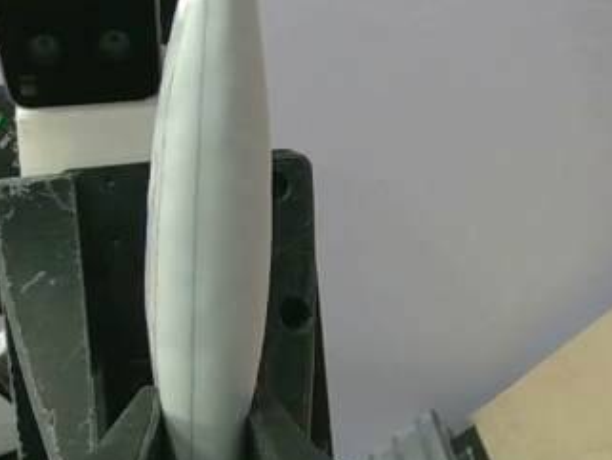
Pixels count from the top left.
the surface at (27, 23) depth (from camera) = 0.200m.
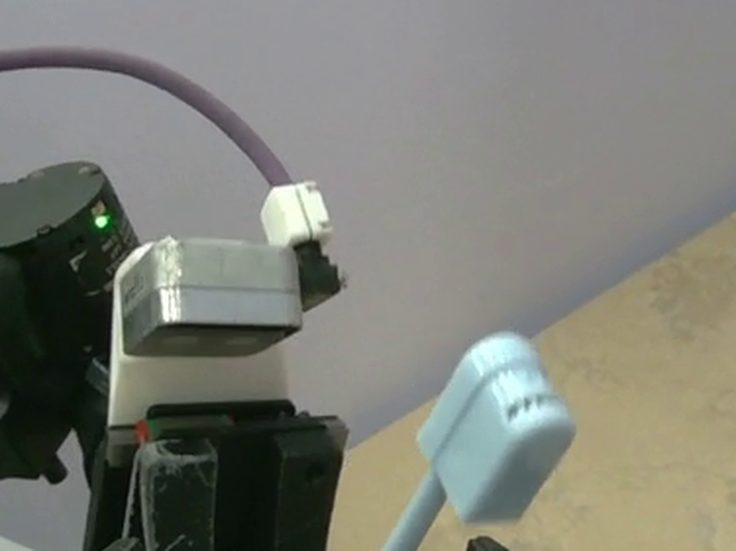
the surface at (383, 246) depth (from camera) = 0.791m.
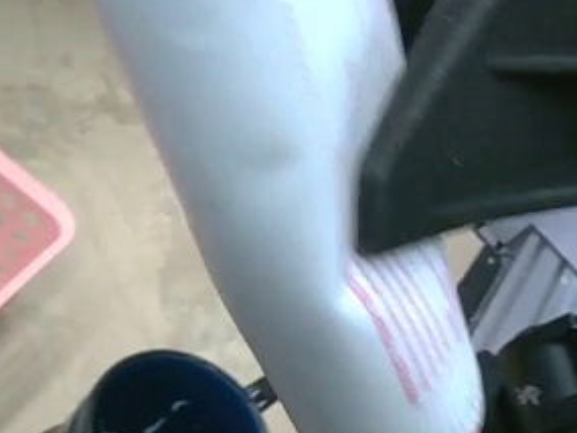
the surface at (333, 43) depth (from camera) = 0.100m.
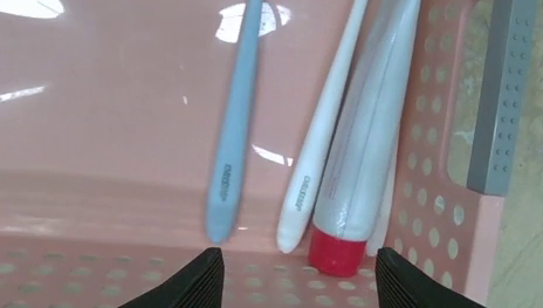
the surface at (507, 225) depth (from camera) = 0.290m.
